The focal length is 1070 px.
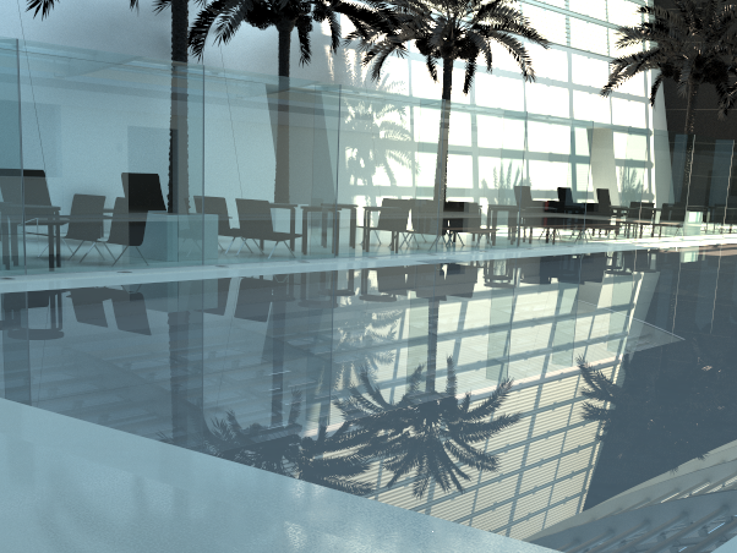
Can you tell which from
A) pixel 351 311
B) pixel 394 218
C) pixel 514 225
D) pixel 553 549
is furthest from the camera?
pixel 514 225

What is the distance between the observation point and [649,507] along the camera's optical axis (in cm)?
471

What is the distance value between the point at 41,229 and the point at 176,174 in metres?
2.24

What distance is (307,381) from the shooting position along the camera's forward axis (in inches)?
288

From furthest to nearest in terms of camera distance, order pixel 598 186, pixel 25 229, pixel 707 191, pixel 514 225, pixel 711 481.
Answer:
pixel 707 191, pixel 598 186, pixel 514 225, pixel 25 229, pixel 711 481

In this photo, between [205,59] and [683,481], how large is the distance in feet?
66.0

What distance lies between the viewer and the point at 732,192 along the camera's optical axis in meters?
30.8

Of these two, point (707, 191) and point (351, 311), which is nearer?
point (351, 311)

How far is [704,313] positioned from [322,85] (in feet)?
23.3

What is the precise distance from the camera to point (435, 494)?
188 inches

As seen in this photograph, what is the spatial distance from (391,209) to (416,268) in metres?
2.01

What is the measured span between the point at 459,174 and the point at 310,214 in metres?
4.12

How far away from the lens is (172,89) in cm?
1437

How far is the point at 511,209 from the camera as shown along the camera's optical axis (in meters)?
21.4

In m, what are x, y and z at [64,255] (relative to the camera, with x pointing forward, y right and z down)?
(13.21, -3.70, -0.24)

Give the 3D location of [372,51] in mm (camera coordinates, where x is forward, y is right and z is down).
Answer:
(25701, 103, -5102)

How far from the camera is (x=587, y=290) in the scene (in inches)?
565

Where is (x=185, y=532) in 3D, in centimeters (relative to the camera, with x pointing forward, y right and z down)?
(399, -70, 97)

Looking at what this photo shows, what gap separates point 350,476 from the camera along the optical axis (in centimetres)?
501

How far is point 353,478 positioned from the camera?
16.3ft

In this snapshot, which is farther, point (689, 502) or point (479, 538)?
point (689, 502)

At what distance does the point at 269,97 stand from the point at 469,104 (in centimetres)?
519

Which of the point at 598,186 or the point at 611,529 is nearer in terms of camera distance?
the point at 611,529
